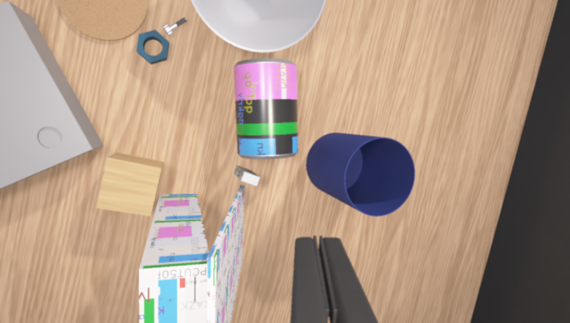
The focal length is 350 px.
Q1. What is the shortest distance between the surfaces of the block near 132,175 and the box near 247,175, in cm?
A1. About 8.6cm.

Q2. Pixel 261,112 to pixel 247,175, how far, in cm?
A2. About 7.4cm.

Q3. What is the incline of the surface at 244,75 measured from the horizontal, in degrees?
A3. About 53 degrees.

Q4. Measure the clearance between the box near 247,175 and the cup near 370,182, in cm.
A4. About 7.7cm.

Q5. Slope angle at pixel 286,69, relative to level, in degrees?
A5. About 26 degrees.

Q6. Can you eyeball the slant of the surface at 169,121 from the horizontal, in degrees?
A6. About 0 degrees.

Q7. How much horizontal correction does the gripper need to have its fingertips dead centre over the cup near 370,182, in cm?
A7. About 16.8cm.

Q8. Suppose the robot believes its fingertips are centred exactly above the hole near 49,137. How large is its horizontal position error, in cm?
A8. About 16.6cm.

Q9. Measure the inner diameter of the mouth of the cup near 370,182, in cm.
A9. About 8.5cm.

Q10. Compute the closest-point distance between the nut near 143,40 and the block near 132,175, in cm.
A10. About 10.9cm.

